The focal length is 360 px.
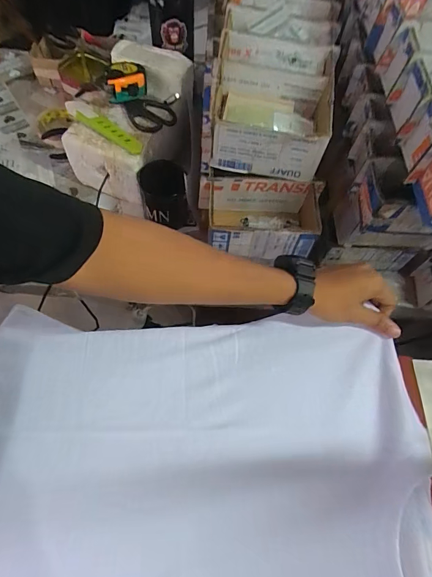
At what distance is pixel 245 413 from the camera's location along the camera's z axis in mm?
399

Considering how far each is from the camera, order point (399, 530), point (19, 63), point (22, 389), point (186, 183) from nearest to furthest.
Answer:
1. point (399, 530)
2. point (22, 389)
3. point (186, 183)
4. point (19, 63)

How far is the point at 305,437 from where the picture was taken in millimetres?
385

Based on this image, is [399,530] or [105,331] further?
[105,331]

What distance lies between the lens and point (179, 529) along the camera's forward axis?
0.353m

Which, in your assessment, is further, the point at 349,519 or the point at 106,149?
the point at 106,149

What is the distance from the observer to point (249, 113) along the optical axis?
541mm

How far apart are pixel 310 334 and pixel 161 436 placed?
0.680 ft

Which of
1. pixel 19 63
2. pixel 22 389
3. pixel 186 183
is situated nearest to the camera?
pixel 22 389

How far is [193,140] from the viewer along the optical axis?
628 mm

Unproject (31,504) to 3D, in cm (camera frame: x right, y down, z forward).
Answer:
(-18.1, 21.1, 35.0)

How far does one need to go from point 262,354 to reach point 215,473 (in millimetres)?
138

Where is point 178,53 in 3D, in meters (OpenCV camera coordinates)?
(-0.068, -0.424, 0.646)

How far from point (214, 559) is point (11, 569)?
0.188 meters

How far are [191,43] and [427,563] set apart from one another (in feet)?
2.725

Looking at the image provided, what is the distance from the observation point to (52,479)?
360 millimetres

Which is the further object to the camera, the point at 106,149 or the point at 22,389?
the point at 106,149

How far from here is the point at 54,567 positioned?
331 millimetres

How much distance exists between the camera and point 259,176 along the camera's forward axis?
521 mm

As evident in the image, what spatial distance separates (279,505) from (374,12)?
0.672m

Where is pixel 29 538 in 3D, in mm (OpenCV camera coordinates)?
(-178, 237, 340)

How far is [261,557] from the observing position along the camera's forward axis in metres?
0.345

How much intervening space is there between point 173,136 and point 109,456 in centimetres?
50.5
